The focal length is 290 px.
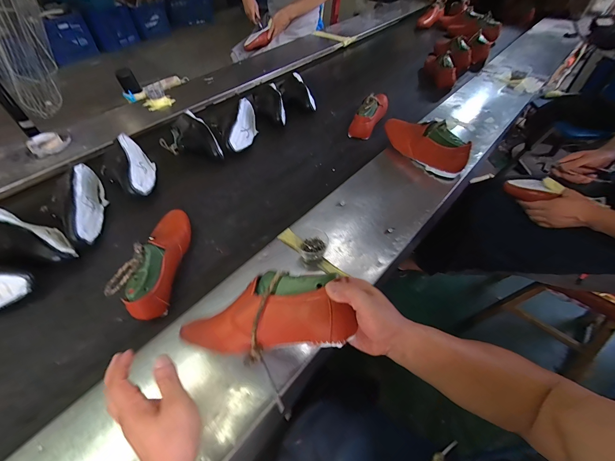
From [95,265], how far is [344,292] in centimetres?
61.2

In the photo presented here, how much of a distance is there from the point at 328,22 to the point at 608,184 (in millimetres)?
1677

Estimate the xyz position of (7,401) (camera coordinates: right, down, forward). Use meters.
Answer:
(-0.489, 0.279, 0.468)

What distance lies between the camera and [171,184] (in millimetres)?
812

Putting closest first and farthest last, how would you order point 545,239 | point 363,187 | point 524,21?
point 363,187
point 545,239
point 524,21

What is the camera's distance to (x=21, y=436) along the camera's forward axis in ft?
1.40

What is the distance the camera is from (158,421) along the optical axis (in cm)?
28.8

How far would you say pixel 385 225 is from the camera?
649 mm

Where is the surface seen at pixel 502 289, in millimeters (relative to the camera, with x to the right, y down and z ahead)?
(850, 257, 1256)

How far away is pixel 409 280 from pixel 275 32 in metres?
1.52

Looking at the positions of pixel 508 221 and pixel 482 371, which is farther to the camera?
pixel 508 221

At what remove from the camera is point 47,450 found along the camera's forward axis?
15.50 inches

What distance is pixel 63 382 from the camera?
18.97 inches

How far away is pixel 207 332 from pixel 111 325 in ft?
0.99

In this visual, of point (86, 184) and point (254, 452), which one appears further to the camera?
point (86, 184)

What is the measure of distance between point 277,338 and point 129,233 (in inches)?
21.42

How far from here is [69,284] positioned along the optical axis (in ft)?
2.04

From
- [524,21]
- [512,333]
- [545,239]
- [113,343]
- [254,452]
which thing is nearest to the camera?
[254,452]

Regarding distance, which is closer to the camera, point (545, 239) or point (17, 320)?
point (17, 320)

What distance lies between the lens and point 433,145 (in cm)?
73.4

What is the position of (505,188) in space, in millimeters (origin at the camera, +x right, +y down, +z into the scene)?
(581, -123, 845)

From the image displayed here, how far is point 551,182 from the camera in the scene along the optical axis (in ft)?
2.72

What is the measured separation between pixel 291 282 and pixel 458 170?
60.0 cm
